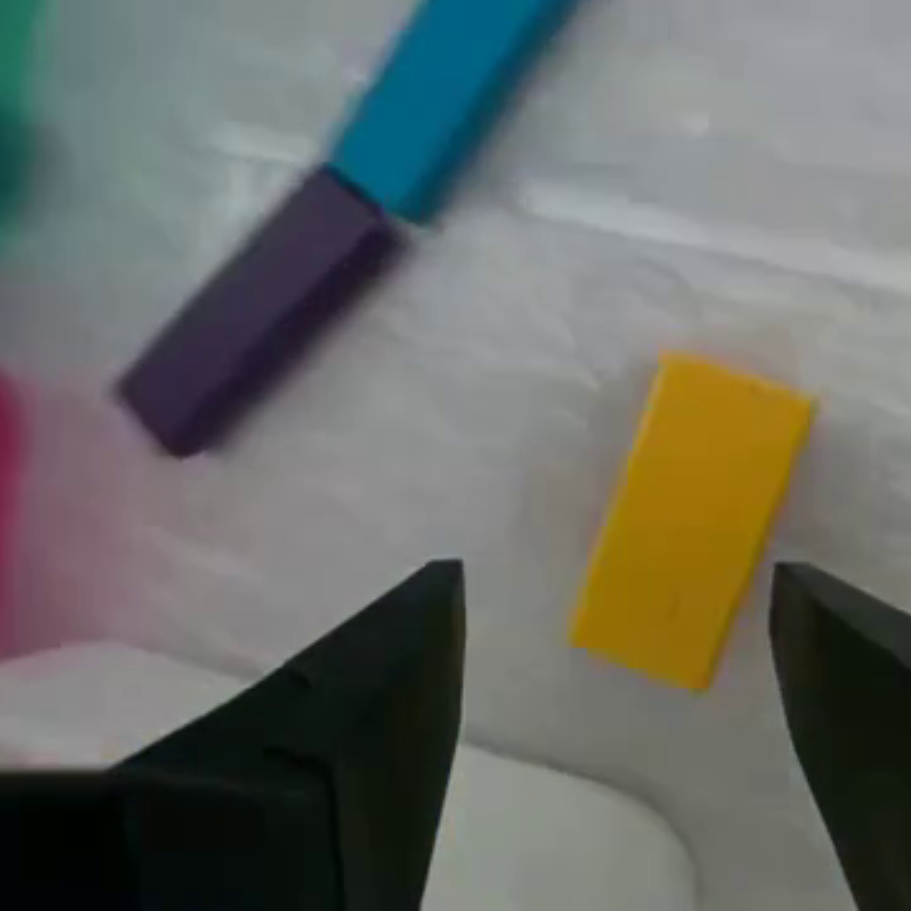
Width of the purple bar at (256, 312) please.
2.7 centimeters
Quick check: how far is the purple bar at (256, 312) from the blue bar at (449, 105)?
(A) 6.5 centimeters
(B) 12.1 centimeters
(A) 6.5 centimeters
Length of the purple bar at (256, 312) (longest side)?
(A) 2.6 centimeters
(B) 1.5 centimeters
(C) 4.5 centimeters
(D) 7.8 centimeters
(D) 7.8 centimeters
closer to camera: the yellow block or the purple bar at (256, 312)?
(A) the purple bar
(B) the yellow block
(B) the yellow block
